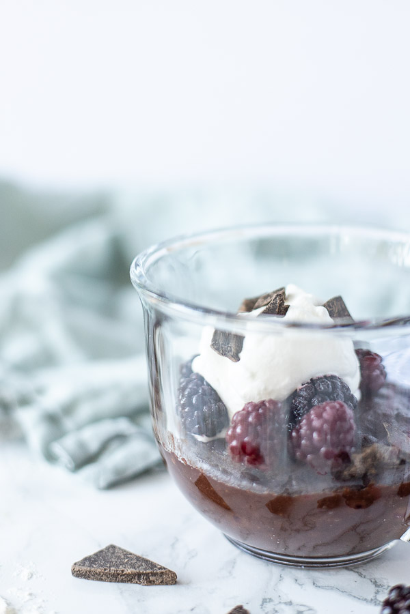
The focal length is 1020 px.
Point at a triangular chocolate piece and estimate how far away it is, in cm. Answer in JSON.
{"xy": [121, 568], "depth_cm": 32.9}
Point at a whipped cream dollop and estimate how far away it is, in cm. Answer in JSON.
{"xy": [279, 357], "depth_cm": 30.5}
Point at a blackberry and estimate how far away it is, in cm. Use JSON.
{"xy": [199, 404], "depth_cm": 31.4}
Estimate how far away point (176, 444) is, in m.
0.327
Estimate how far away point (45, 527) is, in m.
0.364
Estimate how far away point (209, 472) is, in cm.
31.5
